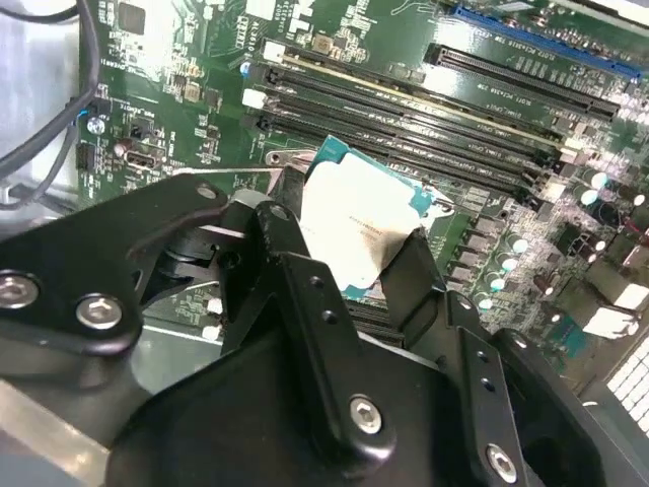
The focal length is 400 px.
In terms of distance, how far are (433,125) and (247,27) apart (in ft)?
0.317

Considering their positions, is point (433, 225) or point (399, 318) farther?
point (433, 225)

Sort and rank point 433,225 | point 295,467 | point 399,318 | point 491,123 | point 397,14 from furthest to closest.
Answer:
point 433,225, point 491,123, point 397,14, point 399,318, point 295,467

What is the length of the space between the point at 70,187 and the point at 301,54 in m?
0.151

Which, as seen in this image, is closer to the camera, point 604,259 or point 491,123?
point 491,123

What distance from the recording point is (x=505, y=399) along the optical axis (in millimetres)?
84

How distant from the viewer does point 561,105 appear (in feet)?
0.612

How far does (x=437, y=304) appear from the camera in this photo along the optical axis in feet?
0.400

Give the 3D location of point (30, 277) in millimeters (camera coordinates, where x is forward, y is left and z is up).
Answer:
(60, 44, -5)

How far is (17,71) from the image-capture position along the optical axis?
0.645ft

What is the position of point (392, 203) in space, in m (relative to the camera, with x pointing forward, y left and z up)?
(0.142, -0.025, 0.013)

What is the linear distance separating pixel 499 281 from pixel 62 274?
220 millimetres

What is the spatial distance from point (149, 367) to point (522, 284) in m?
0.222

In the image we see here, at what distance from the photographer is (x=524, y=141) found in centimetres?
19.7

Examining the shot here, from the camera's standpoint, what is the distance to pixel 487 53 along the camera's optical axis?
0.181 meters

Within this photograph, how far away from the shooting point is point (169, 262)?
10.0 centimetres

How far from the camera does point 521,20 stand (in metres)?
0.150

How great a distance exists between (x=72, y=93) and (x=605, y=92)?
263 mm

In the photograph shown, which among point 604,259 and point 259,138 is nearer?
point 259,138

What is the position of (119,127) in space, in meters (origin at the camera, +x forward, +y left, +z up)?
(0.197, 0.101, 0.056)

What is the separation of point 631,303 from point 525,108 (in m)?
0.120

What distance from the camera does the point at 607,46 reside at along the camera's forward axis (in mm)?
145

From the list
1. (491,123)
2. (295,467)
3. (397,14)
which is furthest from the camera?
(491,123)
